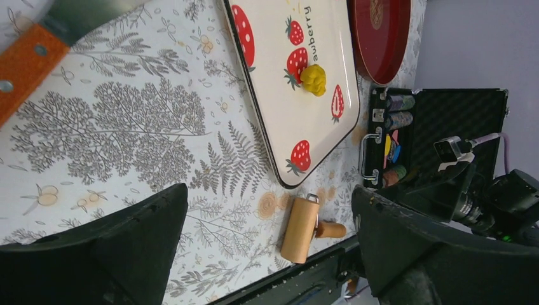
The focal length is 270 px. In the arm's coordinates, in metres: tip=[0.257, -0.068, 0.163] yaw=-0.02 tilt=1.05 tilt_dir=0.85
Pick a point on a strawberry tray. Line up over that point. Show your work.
Strawberry tray: pixel (290, 34)
Spot straight below the gripper: (143, 158)
Gap right in the picture ≈ 0.207 m
Gap up in the picture ≈ 0.150 m
Picture right, in the arm's axes = (cos(yaw), sin(yaw)) = (cos(-0.02), sin(-0.02)) = (1.000, -0.020)
Picture up, in the arm's axes = (-sin(yaw), cos(yaw)) = (0.020, 1.000)
Move = gap right × picture right + gap up × picture up = 0.207 × (1.000, -0.020) + 0.150 × (0.020, 1.000) = (0.210, 0.146) m
Target = tip + move = (0.257, -0.068) + (0.210, 0.146) = (0.467, 0.078) m
Distance to move = √(0.210² + 0.146²) = 0.256 m
Lined up already (within 0.02 m)? 0.256 ≥ 0.02, so no
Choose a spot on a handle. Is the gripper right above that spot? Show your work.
Handle: pixel (32, 56)
Spot straight below the gripper: (143, 158)
Gap right in the picture ≈ -0.074 m
Gap up in the picture ≈ 0.077 m
Picture right, in the arm's axes = (cos(yaw), sin(yaw)) = (cos(-0.02), sin(-0.02)) = (1.000, -0.020)
Picture up, in the arm's axes = (-sin(yaw), cos(yaw)) = (0.020, 1.000)
Move = gap right × picture right + gap up × picture up = -0.074 × (1.000, -0.020) + 0.077 × (0.020, 1.000) = (-0.072, 0.078) m
Target = tip + move = (0.257, -0.068) + (-0.072, 0.078) = (0.185, 0.010) m
Distance to move = √((-0.072)² + 0.078²) = 0.106 m
Lined up (within 0.02 m)? 0.106 ≥ 0.02, so no
